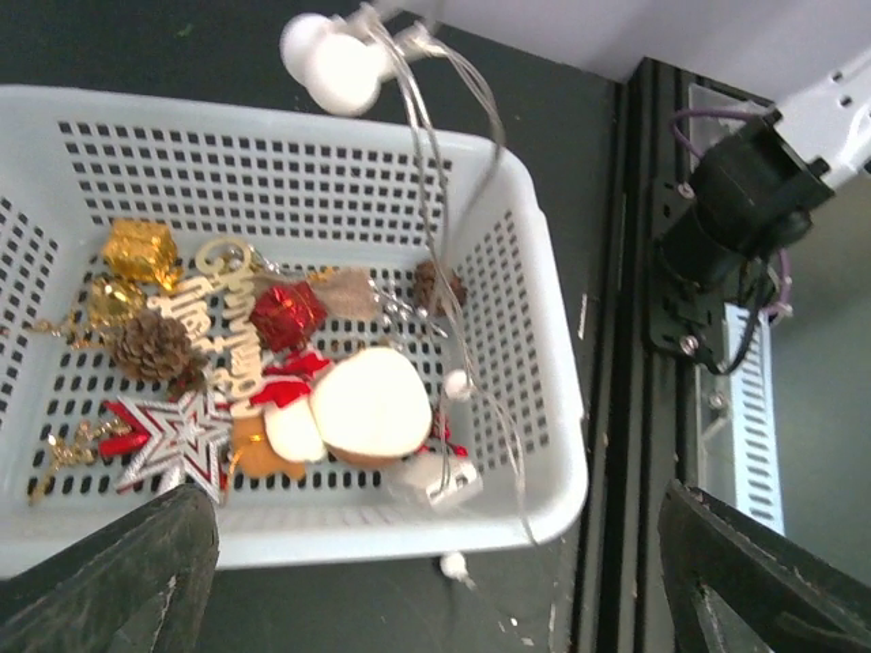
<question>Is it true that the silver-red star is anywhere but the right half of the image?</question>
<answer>yes</answer>
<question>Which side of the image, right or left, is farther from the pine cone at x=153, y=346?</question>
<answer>right</answer>
